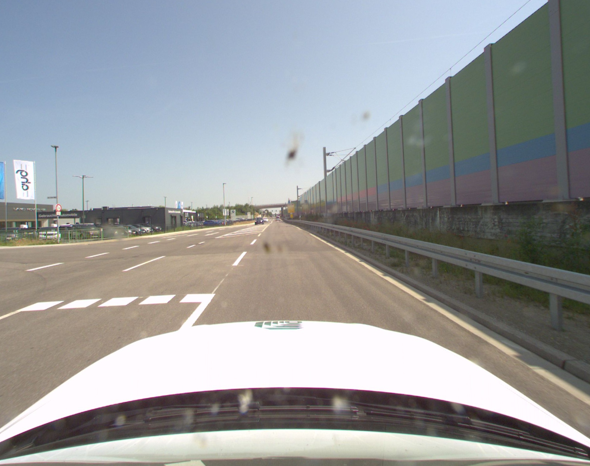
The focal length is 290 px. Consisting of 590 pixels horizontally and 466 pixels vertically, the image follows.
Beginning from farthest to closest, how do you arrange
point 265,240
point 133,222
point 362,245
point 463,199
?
point 133,222
point 265,240
point 362,245
point 463,199

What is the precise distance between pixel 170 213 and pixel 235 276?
48645 mm

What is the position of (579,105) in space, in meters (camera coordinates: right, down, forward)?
(5.97, -2.69, 6.42)

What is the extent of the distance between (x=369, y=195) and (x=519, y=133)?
40.9 ft

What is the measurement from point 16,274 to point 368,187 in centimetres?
1874

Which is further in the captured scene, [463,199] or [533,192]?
[463,199]

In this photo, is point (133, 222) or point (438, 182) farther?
point (133, 222)

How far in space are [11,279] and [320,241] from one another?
12238 millimetres

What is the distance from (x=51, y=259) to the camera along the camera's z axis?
1243cm

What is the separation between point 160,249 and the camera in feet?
47.2

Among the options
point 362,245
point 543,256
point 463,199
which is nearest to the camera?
point 543,256

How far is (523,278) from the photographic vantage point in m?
4.14

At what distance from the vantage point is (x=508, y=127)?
823 centimetres

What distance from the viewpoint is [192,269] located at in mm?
8060

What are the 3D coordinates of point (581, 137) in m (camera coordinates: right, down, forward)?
(5.97, -1.99, 6.43)

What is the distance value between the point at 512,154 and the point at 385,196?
920 cm

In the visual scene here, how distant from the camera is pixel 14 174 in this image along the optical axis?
24.8 metres

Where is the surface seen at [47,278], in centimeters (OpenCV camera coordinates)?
(-693, 126, 780)

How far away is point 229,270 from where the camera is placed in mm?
7698

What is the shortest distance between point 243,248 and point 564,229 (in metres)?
10.1

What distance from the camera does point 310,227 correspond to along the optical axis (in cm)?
2920

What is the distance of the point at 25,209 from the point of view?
55.0 meters

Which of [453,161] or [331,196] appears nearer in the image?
[453,161]
